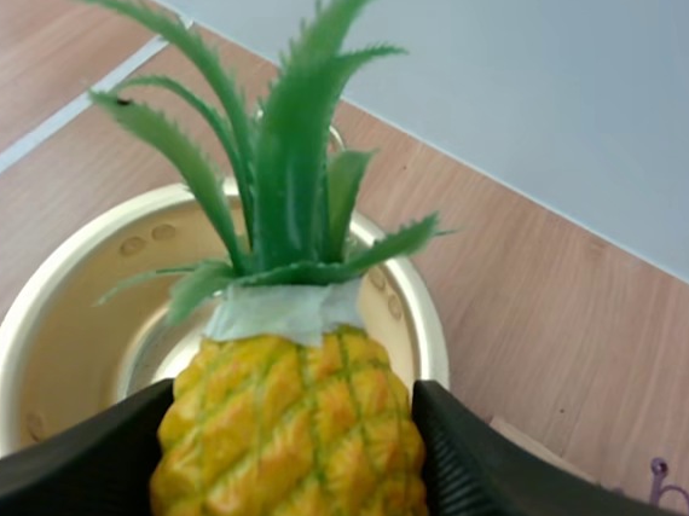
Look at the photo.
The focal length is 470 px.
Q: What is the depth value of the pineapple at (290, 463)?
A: Estimated at 8.3 centimeters.
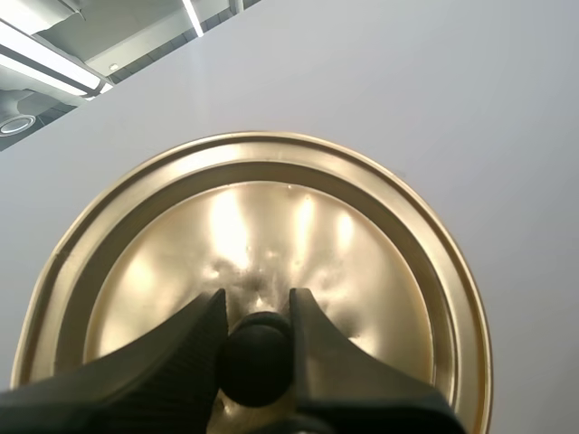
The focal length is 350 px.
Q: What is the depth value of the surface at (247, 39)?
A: Estimated at 35.2 centimeters.
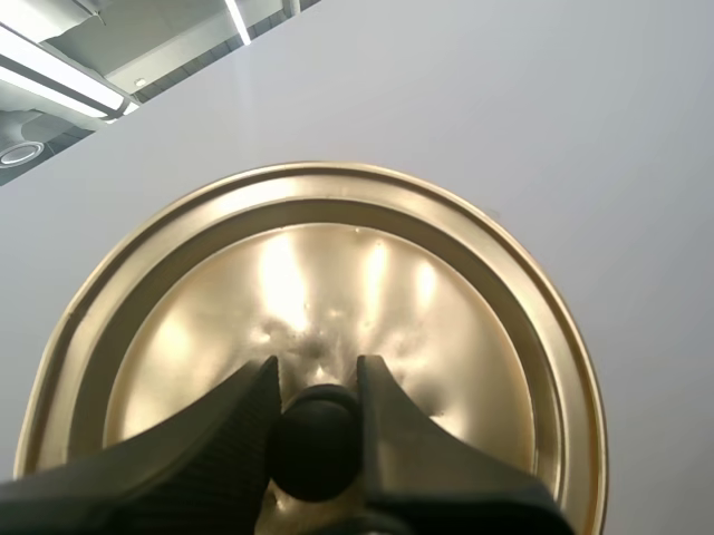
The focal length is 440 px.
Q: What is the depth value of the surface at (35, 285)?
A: Estimated at 29.5 centimeters.
